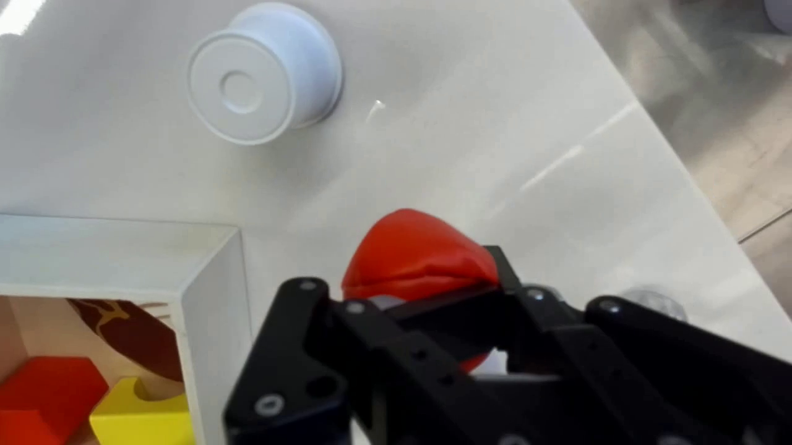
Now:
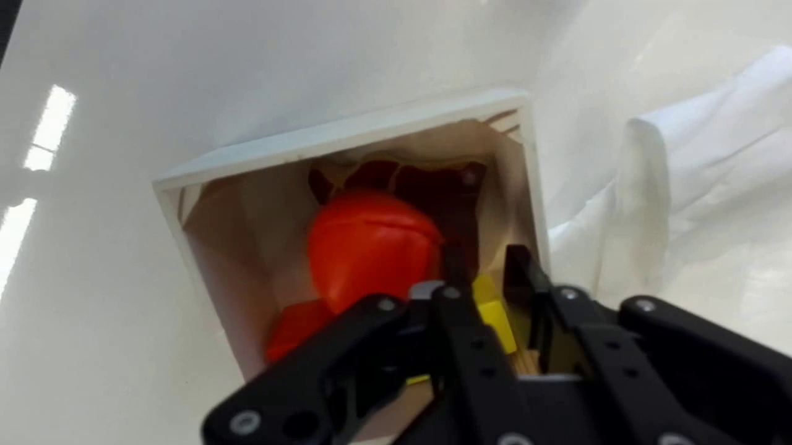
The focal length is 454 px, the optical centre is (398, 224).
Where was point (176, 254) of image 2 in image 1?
out of view
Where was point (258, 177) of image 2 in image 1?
hidden
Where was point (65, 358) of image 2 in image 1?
out of view
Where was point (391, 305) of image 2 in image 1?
on the gripper
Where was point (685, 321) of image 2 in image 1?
on the gripper
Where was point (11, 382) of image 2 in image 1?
out of view
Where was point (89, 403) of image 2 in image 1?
out of view
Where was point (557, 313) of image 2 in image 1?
on the gripper
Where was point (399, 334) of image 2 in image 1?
on the gripper
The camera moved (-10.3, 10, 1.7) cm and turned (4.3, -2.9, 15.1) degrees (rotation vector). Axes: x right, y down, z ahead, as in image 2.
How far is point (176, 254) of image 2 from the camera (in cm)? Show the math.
Same point in image 1: out of view, so can't triangulate
Depth ≈ 23.2 cm
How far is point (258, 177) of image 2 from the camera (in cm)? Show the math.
Same point in image 1: hidden, so can't triangulate
Depth ≈ 21.6 cm
